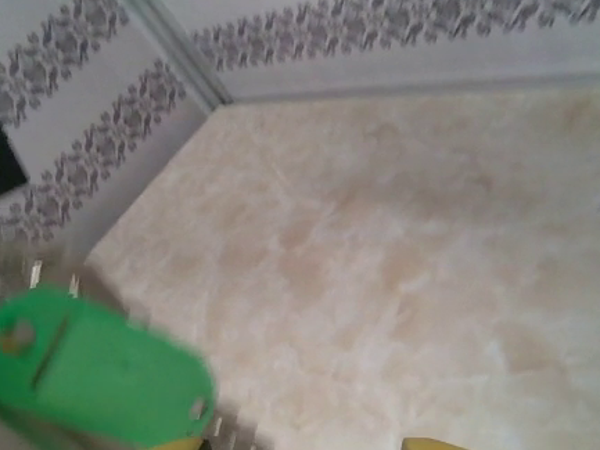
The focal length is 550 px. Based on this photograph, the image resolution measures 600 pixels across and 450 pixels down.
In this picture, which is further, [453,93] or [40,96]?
[40,96]

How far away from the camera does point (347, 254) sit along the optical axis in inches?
18.55

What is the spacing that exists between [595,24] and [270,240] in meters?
0.34

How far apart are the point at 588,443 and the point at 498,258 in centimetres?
14.3

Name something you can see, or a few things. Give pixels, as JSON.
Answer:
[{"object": "green-headed key", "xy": [87, 367]}]

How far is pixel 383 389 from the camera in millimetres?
358

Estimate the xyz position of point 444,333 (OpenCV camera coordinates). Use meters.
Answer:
(0.097, 0.073, 0.364)

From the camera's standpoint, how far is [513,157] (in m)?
0.45

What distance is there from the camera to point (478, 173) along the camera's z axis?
17.84 inches

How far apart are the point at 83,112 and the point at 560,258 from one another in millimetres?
661

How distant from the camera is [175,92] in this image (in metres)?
0.87

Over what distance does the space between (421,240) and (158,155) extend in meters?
0.54

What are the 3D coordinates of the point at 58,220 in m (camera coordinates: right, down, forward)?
(-0.341, -0.005, 0.771)

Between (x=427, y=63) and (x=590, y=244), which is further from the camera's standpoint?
(x=427, y=63)

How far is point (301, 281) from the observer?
0.48 m

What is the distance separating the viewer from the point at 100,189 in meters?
0.81

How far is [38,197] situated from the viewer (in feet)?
2.46
